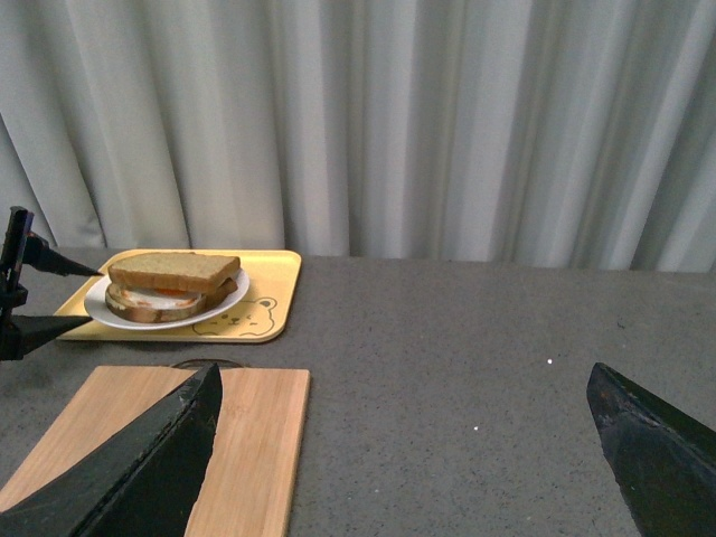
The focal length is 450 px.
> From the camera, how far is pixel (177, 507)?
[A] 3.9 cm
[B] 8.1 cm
B
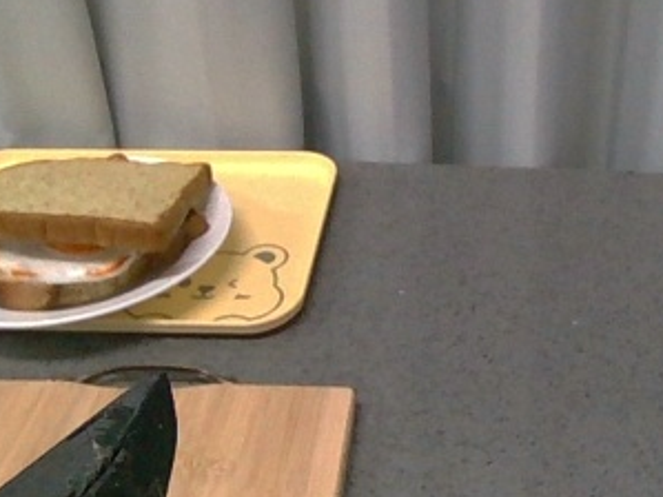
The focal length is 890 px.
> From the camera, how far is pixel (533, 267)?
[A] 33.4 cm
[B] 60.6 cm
B
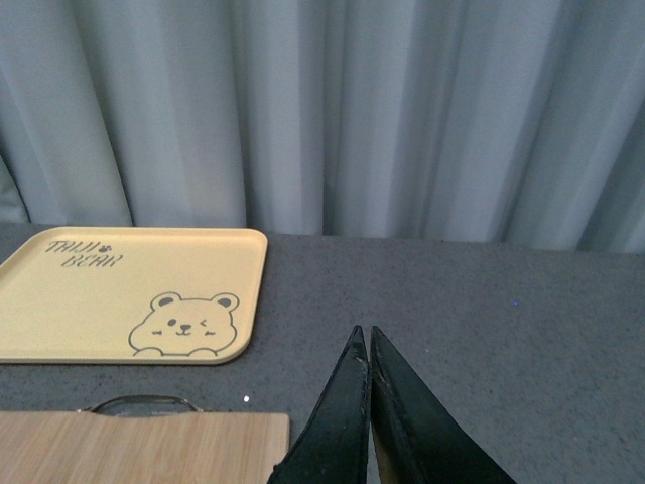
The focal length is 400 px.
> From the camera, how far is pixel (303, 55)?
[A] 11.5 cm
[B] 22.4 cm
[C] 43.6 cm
C
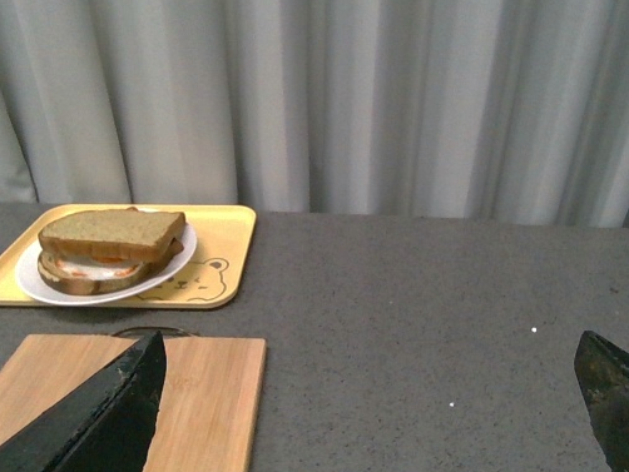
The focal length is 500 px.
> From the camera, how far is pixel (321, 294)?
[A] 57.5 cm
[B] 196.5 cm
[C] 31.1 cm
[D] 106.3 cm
A
